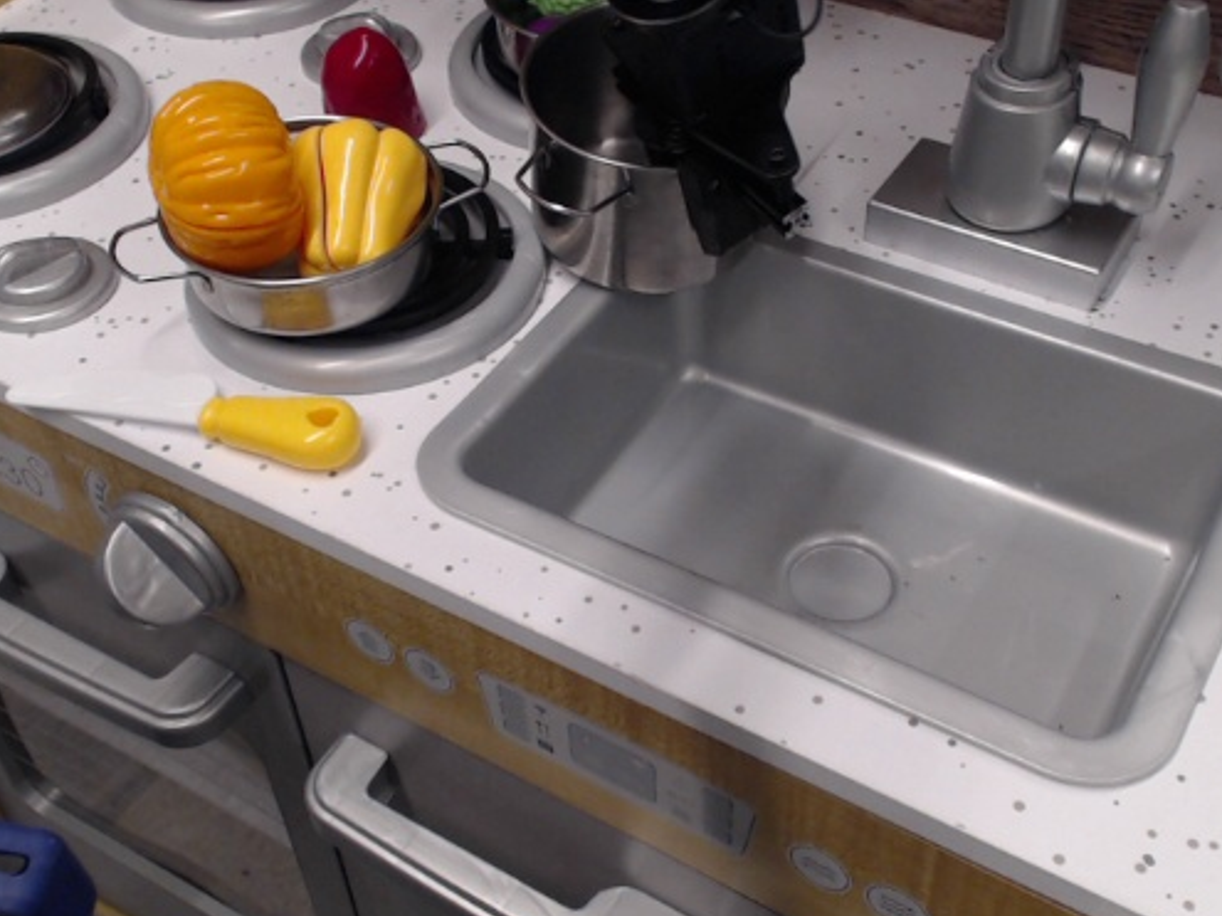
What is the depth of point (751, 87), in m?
0.475
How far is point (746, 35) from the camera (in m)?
0.459
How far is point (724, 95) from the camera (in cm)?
47.1
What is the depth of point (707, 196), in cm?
48.7
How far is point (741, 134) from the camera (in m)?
0.465
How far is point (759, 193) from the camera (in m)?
0.475
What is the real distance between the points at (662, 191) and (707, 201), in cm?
4.0
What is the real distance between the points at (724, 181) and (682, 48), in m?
0.052
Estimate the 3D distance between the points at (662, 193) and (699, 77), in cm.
7.3
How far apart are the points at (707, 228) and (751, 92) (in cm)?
5.1
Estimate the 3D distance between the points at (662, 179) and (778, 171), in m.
0.072
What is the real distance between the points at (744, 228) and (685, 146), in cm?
3.5
